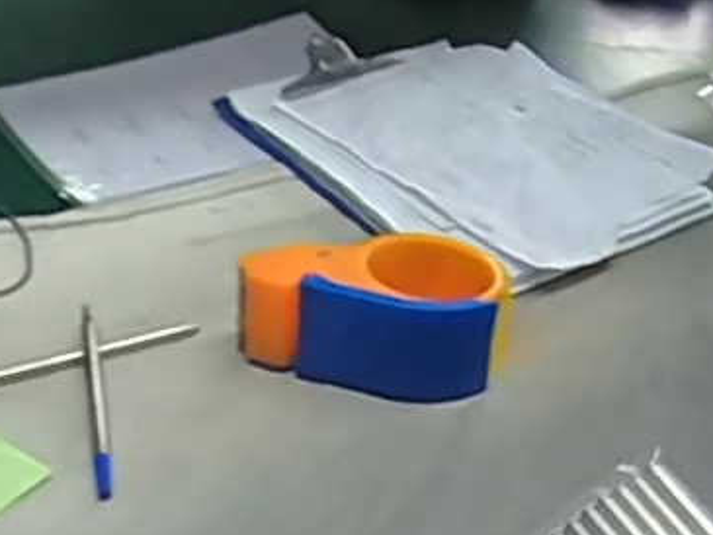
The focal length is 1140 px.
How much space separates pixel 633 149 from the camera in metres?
0.824

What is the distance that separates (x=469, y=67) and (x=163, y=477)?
508 mm

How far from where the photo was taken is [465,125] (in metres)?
0.850

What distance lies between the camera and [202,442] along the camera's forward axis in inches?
22.37

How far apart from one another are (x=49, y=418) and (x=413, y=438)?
0.182 meters

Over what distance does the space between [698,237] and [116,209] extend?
38.4cm

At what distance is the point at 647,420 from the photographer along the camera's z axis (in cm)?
58.1

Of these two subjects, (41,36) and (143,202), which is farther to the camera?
(41,36)

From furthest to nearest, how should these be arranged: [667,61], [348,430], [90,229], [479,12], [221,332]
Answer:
[479,12] → [667,61] → [90,229] → [221,332] → [348,430]

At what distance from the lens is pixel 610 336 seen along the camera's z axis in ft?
2.114

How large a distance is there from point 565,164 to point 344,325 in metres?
0.290

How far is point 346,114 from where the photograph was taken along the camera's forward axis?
84.1 centimetres

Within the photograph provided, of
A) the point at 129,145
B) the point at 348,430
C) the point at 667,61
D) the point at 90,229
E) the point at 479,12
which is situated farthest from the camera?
the point at 479,12

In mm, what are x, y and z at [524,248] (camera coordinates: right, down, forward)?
(104, -11, 701)

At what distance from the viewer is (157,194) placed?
2.570ft

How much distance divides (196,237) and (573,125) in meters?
0.305

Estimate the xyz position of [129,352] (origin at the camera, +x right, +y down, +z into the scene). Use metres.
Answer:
(-0.123, 0.046, 0.618)

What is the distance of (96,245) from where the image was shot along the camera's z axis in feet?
2.305

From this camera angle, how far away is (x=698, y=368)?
0.621 m

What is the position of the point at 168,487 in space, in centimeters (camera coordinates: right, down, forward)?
(-8.9, 10.5, 54.3)

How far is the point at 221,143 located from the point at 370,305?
11.87 inches

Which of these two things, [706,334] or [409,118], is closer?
[706,334]
